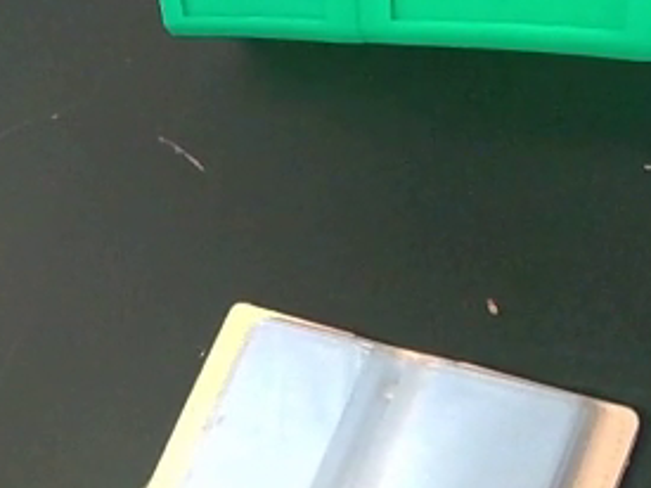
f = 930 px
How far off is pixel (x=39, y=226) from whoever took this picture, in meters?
0.477 meters.

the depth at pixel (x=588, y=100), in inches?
14.1 inches.

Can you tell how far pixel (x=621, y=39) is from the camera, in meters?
0.325 meters.

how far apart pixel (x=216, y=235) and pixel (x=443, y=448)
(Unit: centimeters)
15.2 centimeters.

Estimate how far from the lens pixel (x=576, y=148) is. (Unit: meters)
0.351 meters.

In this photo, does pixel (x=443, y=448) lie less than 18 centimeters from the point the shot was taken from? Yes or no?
No.

